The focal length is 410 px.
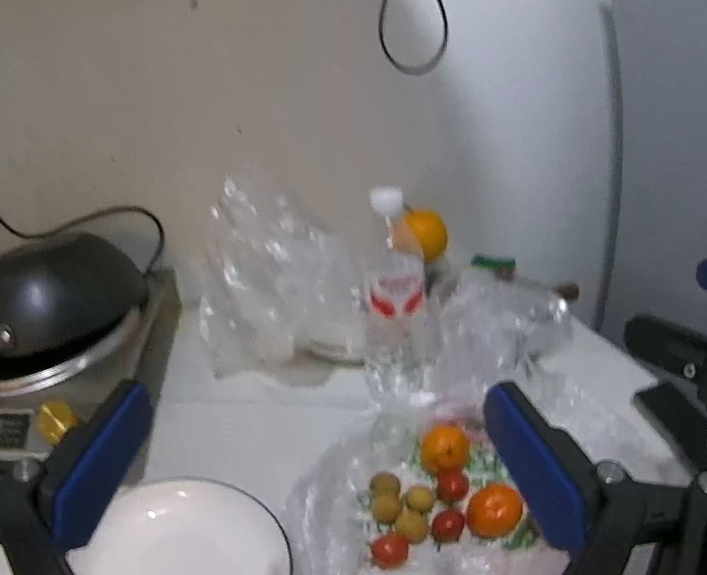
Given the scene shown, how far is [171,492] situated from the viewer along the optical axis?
28.4 cm

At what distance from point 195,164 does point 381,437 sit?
517mm

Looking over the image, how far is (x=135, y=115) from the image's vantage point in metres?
0.556

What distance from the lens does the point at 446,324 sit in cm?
38.4

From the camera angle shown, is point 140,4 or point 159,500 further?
point 140,4

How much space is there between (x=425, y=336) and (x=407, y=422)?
9.9 centimetres

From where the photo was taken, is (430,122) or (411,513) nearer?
(411,513)

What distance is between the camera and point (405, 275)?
384mm

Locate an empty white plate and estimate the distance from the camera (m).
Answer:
[181, 572], 0.229 m

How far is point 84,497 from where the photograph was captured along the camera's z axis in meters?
0.065

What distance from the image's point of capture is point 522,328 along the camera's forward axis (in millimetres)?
360

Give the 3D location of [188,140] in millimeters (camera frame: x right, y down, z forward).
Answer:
(-270, -242, 595)

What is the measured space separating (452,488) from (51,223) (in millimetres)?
743

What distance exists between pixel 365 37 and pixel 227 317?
515mm

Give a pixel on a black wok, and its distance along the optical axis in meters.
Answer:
(52, 295), 0.383 meters

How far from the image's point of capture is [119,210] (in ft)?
1.983

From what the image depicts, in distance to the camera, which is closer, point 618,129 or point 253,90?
point 253,90

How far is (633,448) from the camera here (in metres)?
0.288

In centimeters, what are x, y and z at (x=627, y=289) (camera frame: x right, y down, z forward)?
(50.0, 0.8, 61.1)
